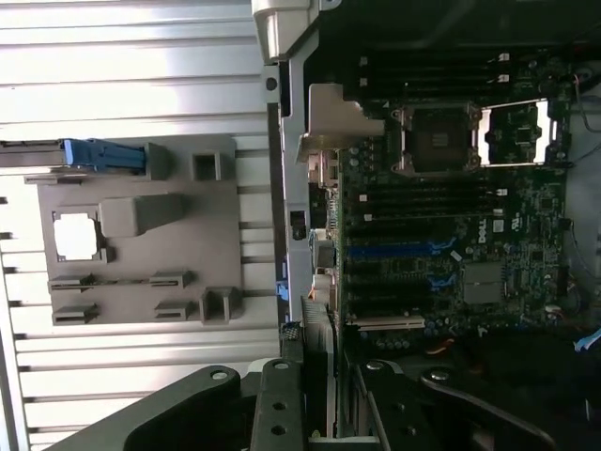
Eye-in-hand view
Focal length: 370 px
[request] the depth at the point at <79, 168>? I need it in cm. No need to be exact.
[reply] 27 cm
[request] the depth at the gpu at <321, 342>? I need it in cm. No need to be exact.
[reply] 14 cm
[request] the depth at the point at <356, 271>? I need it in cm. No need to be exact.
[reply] 41 cm
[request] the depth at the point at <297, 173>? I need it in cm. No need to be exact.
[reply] 25 cm
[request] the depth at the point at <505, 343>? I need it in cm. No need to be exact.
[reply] 39 cm
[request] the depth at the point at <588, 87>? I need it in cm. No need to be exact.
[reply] 40 cm
